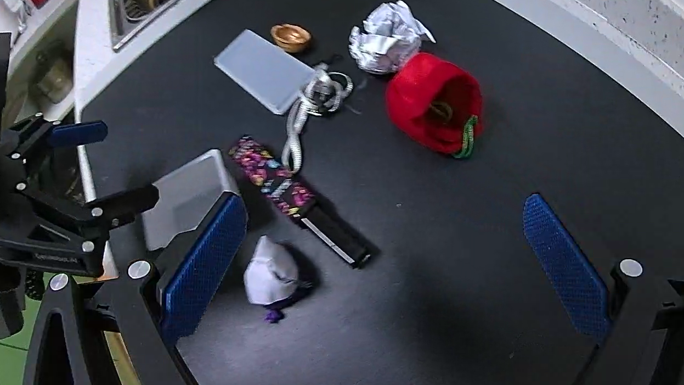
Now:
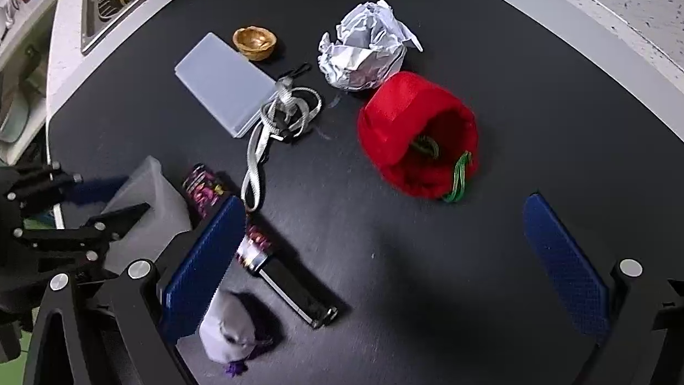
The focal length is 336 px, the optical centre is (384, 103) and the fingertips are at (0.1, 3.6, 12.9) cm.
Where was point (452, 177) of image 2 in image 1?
[462, 136]
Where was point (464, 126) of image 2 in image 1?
[471, 92]
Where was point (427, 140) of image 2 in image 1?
[442, 104]
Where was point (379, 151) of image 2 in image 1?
[405, 112]
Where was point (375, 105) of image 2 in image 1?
[401, 76]
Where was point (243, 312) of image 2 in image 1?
[287, 254]
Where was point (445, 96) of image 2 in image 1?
[456, 68]
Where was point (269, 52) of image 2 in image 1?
[304, 45]
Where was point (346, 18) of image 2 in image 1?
[372, 15]
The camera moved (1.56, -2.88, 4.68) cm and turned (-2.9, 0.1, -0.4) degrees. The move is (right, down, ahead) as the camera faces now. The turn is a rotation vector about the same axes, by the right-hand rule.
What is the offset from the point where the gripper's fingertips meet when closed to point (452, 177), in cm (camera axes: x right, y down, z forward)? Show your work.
In image 1: (462, 136)
Lens distortion: small
Corrected for the turn = (462, 136) rotated by (2.9, -0.1, 0.4) degrees = (461, 119)
Shift in y = 119 - 177 = -58 px
Pixels from centre = 119 - 103 = 16 px
Depth = (focal length * move down - pixels from centre * move ahead) / shift = (336 * (-2.88) - 16 * 4.68) / (-58) = (-967.68 - 74.88) / (-58) = -1042.56 / (-58) = 18.0 cm
Right of the camera = (x - centre x) * depth / focal length = (452 - 384) * 18.0 / 336 = 3.6 cm
Down from the camera = (y - centre y) * depth / focal length = (177 - 103) * 18.0 / 336 = 4.0 cm
Offset = (right, down, depth) - fingertips = (3.6, 4.0, 18.0) - (0.1, 3.6, 12.9) = (3.5, 0.4, 5.1) cm
Between the fingers? no
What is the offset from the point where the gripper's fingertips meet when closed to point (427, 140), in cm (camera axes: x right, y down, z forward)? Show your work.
In image 1: (442, 104)
Lens distortion: small
Corrected for the turn = (442, 104) rotated by (2.9, -0.1, 0.4) degrees = (442, 87)
Shift in y = 87 - 140 = -53 px
Pixels from centre = 87 - 103 = -16 px
Depth = (focal length * move down - pixels from centre * move ahead) / shift = (336 * (-2.88) - (-16) * 4.68) / (-53) = (-967.68 - (-74.88)) / (-53) = -892.8 / (-53) = 16.8 cm
Right of the camera = (x - centre x) * depth / focal length = (427 - 384) * 16.8 / 336 = 2.1 cm
Down from the camera = (y - centre y) * depth / focal length = (140 - 103) * 16.8 / 336 = 1.9 cm
Offset = (right, down, depth) - fingertips = (2.1, 1.9, 16.8) - (0.1, 3.6, 12.9) = (2.0, -1.7, 3.9) cm
Between the fingers? no
